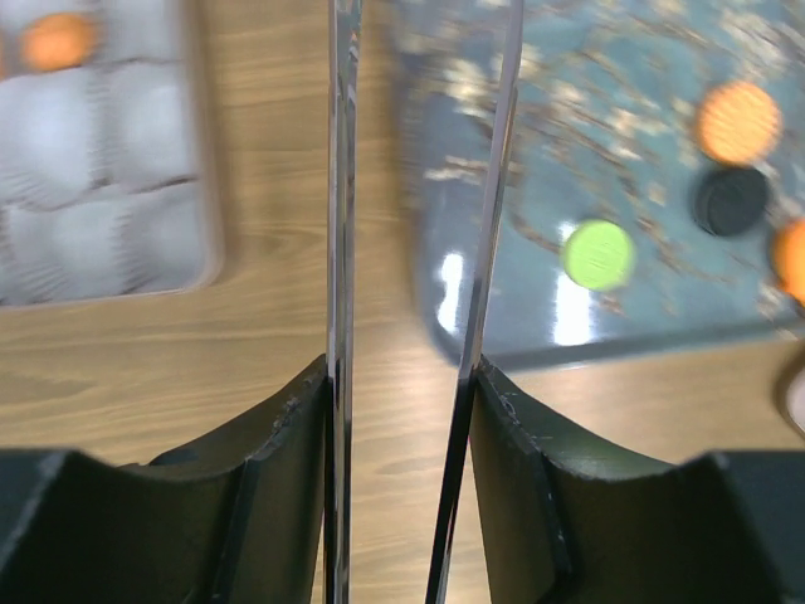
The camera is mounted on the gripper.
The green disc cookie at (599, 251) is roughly forty-six millimetres across.
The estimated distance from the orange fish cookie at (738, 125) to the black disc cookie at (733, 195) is forty-three millimetres.
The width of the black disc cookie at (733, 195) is forty-eight millimetres.
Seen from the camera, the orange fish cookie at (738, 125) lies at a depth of three hundred three millimetres.
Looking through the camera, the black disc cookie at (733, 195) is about three hundred eleven millimetres away.
